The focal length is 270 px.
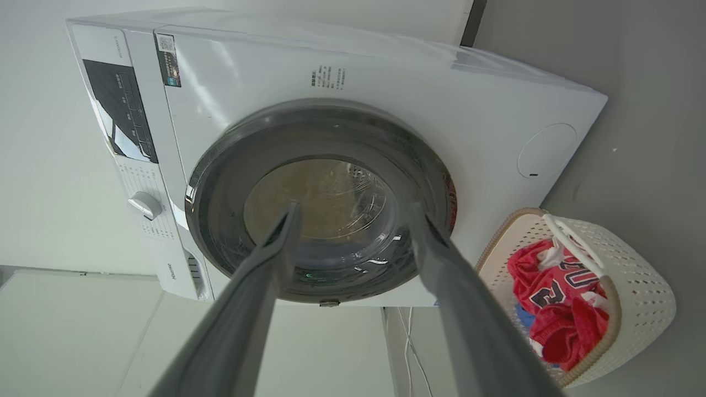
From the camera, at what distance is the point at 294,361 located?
124.8 cm

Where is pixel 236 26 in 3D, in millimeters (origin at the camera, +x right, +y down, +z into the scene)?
(-181, -270, 426)

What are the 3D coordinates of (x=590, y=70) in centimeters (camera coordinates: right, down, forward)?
(45.9, -24.1, 49.9)

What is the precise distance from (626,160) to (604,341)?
304 mm

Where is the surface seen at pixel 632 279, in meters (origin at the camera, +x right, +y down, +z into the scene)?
(0.357, 0.106, 0.325)

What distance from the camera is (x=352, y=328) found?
1.425 m

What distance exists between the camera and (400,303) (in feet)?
2.440

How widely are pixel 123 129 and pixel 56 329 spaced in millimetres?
1409

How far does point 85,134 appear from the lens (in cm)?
95.9

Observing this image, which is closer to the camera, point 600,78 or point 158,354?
point 600,78

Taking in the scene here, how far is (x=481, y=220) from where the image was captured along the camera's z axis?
574mm

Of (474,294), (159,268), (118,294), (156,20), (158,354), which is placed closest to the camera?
(474,294)

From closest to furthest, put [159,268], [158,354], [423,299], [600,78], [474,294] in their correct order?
[474,294]
[600,78]
[159,268]
[423,299]
[158,354]

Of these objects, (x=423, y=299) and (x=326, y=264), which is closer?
(x=326, y=264)

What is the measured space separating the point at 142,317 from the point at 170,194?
1.189 metres

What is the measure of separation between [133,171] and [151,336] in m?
1.142

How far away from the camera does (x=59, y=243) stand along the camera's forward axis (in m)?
1.274

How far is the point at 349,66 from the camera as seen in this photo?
0.374 metres

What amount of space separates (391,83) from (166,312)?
1512 millimetres

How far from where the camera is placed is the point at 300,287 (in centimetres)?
62.8

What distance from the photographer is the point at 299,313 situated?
144.0cm

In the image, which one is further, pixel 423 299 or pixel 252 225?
pixel 423 299

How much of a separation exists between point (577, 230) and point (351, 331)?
4.140ft
